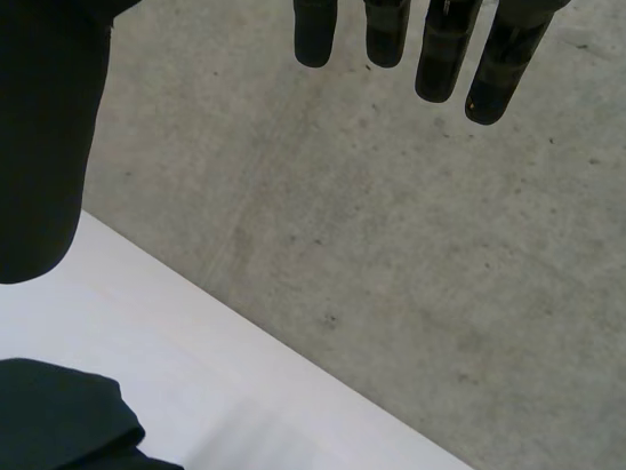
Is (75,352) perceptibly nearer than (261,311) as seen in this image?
Yes

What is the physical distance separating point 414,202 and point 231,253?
0.969 ft

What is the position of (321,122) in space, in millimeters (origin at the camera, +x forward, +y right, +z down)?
(666, 12, -166)

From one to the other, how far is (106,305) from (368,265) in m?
0.367

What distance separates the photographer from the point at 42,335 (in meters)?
0.490

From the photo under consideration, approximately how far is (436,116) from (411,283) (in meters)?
0.238

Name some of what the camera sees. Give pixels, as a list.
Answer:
- shorts (27, 432)

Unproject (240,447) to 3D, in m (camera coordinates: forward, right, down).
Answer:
(0.462, -0.074, 0.217)

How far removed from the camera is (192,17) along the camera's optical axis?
699mm

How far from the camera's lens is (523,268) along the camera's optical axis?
24.29 inches

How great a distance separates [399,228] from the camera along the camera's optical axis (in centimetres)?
65.3

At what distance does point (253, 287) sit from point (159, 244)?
0.595ft

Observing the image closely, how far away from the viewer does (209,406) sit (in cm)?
49.8

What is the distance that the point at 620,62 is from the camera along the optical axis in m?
0.564

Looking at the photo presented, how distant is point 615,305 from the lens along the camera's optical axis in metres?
0.594

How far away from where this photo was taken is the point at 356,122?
653 millimetres
